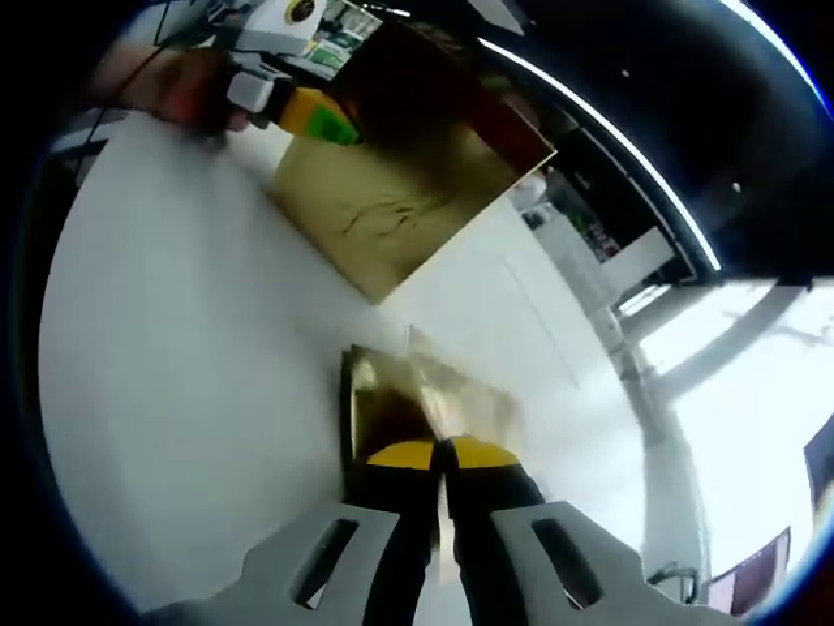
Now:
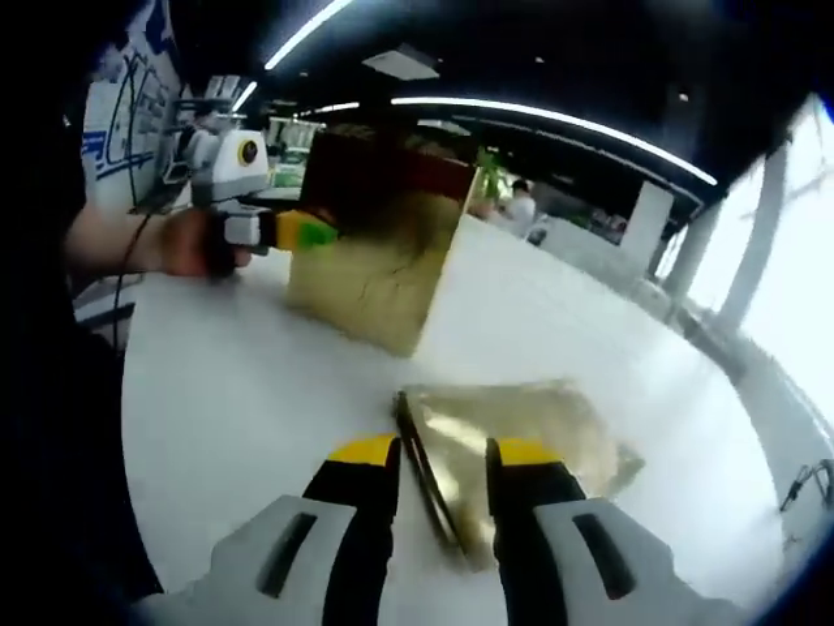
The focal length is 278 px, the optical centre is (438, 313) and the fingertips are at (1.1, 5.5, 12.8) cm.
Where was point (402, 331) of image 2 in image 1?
[380, 276]
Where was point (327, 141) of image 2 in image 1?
[398, 33]
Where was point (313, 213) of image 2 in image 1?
[339, 101]
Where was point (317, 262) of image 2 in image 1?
[318, 160]
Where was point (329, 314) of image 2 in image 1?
[309, 225]
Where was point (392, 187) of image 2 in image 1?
[447, 118]
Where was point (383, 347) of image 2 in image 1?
[354, 285]
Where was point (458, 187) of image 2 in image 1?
[520, 156]
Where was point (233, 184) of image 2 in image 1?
[266, 37]
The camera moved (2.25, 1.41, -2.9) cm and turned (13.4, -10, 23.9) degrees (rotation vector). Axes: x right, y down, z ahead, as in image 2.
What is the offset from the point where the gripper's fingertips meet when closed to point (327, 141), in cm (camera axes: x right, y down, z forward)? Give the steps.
Same point in image 1: (398, 33)
Lens distortion: too large to triangulate
Estimated depth ≈ 16.1 cm
Right of the camera ≈ -8.1 cm
Down from the camera ≈ -12.5 cm
Offset = (right, down, depth) - fingertips = (-8.1, -12.5, 16.1) - (1.1, 5.5, 12.8) = (-9.2, -18.0, 3.3) cm
Would the fingertips close on that exact spot? no
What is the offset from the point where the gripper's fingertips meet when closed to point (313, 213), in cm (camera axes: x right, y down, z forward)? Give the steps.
Same point in image 1: (339, 101)
Lens distortion: too large to triangulate
Estimated depth ≈ 18.9 cm
Right of the camera ≈ -9.7 cm
Down from the camera ≈ -7.8 cm
Offset = (right, down, depth) - fingertips = (-9.7, -7.8, 18.9) - (1.1, 5.5, 12.8) = (-10.8, -13.3, 6.1) cm
Would the fingertips close on that exact spot? no
